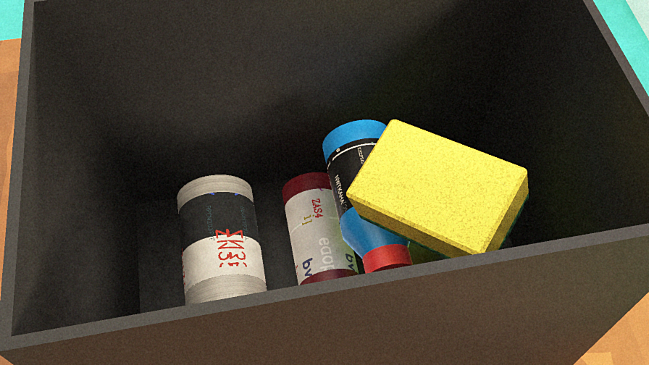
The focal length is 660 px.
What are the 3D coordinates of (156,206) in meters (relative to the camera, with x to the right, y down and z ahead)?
(-0.137, 0.020, 0.538)

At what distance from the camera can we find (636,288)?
1.100 ft

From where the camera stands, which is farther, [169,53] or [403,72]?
[403,72]

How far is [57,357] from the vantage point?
0.269 m

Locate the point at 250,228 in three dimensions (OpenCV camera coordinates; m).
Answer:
(-0.054, 0.033, 0.476)

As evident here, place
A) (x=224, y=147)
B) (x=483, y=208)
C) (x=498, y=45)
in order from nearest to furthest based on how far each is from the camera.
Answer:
(x=483, y=208) → (x=498, y=45) → (x=224, y=147)

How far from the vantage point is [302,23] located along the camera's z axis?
405 millimetres

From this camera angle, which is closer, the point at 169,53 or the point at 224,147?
the point at 169,53

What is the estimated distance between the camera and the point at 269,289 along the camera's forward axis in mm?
498

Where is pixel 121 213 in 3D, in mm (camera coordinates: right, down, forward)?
(-148, 22, 481)

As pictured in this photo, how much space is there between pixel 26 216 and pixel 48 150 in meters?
0.057

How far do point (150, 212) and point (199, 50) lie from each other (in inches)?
6.99

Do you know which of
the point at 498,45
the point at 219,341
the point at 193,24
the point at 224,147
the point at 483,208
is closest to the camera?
the point at 219,341

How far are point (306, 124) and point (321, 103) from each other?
0.025m

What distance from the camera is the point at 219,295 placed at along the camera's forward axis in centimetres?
43.5

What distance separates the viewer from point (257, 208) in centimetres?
53.6

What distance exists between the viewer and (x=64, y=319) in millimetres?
321

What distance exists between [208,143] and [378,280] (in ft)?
0.841

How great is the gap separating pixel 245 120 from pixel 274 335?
0.215 meters

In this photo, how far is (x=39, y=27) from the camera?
0.358m

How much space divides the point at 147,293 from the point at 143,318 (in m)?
0.248

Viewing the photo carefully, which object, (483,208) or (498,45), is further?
(498,45)

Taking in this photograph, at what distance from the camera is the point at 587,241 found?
275 mm
